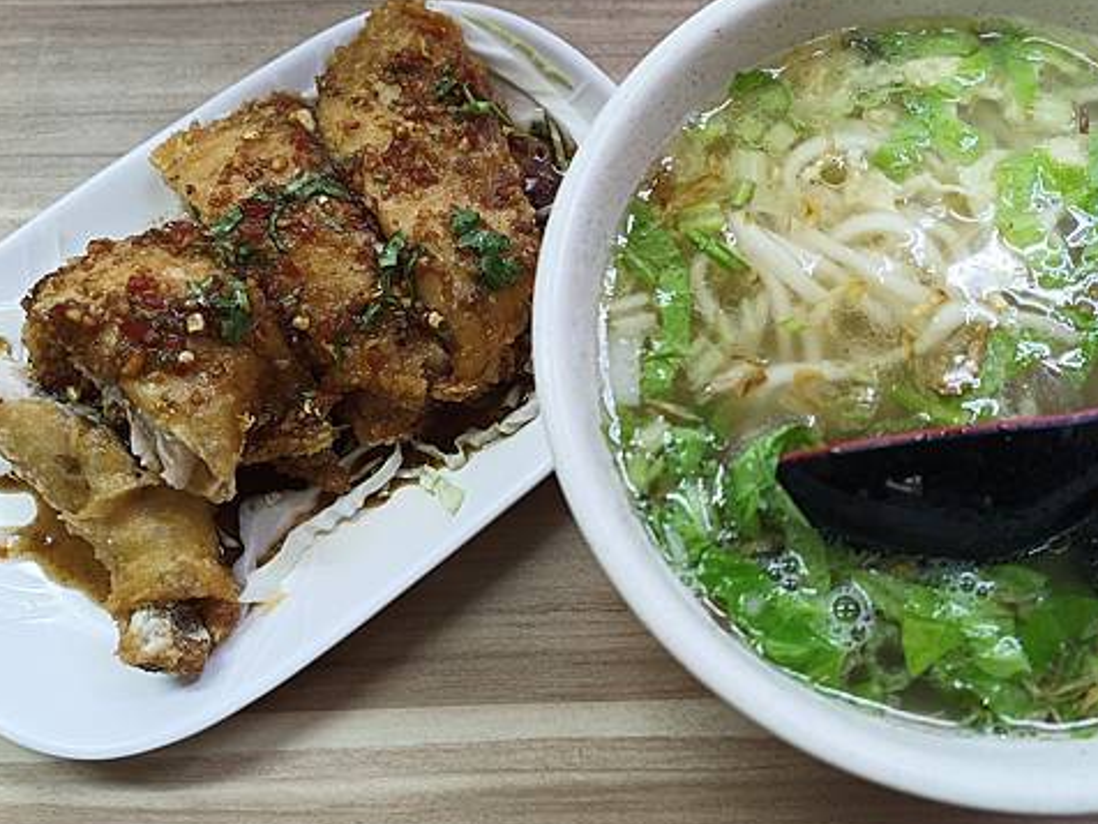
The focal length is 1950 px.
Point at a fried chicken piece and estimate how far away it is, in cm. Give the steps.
Location: (437, 181)
Endpoints: (377, 10), (506, 375)
Span in pixels = sqrt((506 - 377)^2 + (375 - 10)^2) = 387 px
Physical span: about 9.6 cm
Distance from the camera = focal length * physical span / span in pixels = 1950 * 9.6 / 387 = 48.4 cm
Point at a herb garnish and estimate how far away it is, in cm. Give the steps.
Location: (296, 195)
Endpoints: (234, 225), (337, 181)
Span in pixels = sqrt((337 - 234)^2 + (225 - 181)^2) = 112 px
Physical span: about 2.8 cm
Distance from the camera = focal length * physical span / span in pixels = 1950 * 2.8 / 112 = 48.8 cm
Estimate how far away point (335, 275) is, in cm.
47.2
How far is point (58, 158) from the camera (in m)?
0.506
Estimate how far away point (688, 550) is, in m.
0.399
